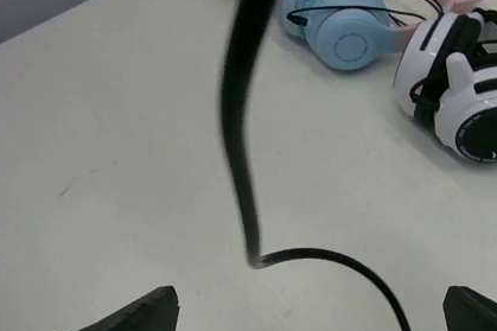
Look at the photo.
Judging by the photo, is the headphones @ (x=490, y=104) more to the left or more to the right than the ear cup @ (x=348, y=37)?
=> right
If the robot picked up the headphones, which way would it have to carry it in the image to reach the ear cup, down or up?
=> up
